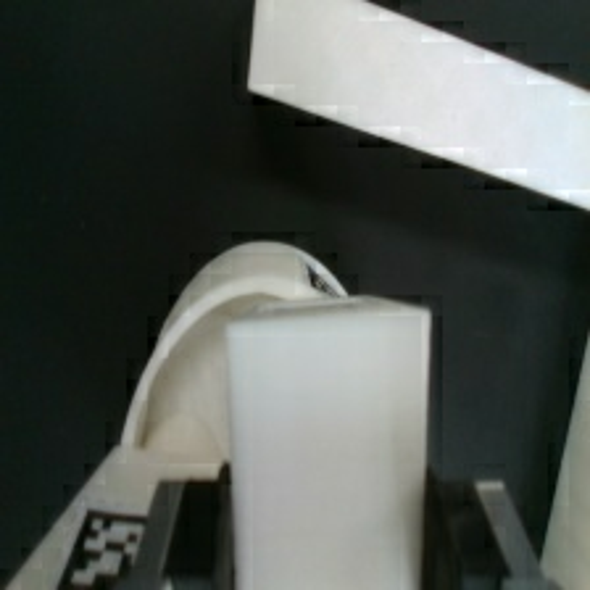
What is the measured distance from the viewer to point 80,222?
15.2 cm

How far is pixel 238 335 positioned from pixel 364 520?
0.105 ft

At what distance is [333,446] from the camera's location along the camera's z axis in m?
0.08

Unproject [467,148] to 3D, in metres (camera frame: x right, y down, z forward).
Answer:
(0.052, -0.025, 0.130)

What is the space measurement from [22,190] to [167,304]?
0.06m

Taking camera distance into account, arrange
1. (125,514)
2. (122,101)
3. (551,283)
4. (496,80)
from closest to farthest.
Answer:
(125,514)
(496,80)
(122,101)
(551,283)

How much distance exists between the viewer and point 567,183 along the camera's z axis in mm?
135

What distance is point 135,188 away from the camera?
152 mm

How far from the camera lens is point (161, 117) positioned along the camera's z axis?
14.9 cm

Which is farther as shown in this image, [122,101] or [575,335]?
[575,335]

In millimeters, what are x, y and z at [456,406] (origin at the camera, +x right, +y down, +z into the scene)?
(67, 28, 177)

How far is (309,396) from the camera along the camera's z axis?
0.08 m

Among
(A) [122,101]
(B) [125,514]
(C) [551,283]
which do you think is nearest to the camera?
(B) [125,514]

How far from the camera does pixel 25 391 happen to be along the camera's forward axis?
0.524 feet

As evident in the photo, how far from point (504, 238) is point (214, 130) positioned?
116 mm

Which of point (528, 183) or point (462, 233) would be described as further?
point (462, 233)

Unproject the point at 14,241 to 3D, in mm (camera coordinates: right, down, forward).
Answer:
(-103, -10, 151)

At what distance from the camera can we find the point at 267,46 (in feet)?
0.39

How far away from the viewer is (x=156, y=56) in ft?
0.48

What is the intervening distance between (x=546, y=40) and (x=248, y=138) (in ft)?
0.37

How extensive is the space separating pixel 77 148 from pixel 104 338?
40mm

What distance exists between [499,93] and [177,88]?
107 mm

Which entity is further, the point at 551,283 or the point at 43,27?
the point at 551,283
